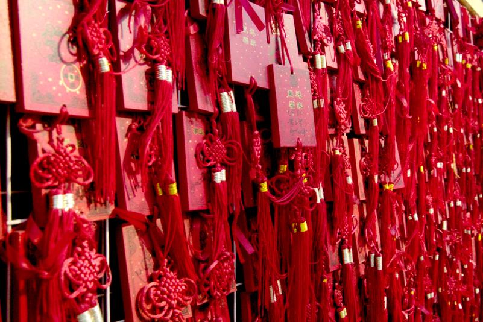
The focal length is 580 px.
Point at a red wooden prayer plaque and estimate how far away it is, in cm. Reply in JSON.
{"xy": [188, 161], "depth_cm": 65.9}
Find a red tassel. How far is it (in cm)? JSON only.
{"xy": [105, 132], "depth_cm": 57.9}
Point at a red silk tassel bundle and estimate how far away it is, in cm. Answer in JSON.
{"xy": [234, 136], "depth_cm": 69.6}
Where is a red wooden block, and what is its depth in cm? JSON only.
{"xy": [76, 188], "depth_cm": 56.8}
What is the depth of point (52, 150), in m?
0.552
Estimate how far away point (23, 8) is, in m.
0.535
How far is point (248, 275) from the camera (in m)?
0.730
